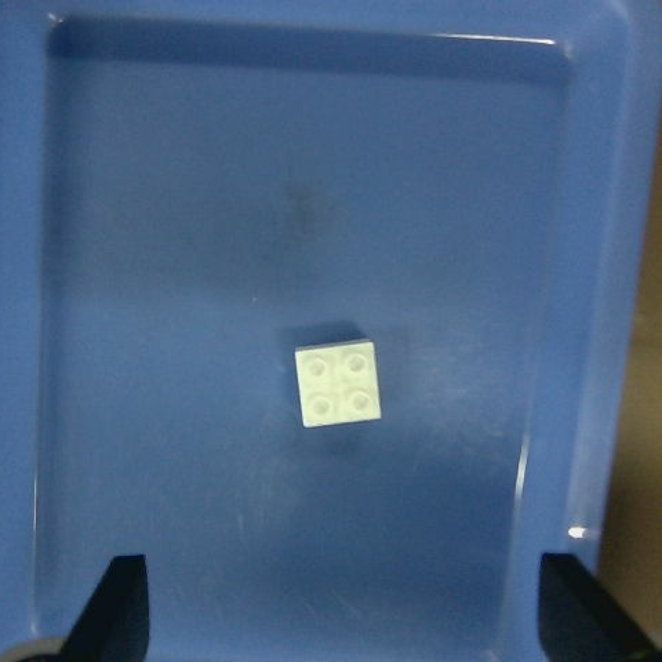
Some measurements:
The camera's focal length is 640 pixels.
Along the tool axis, the shallow glossy blue plastic tray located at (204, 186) sits beyond the tool tip by 0.123m.
Measured at the fingertips, my distance to the block is 0.106m.
Lining my fingers up with the shallow glossy blue plastic tray takes a sideways move of 0.052m left.
For the fingers to point right at the shallow glossy blue plastic tray, the wrist-cam view says move up.
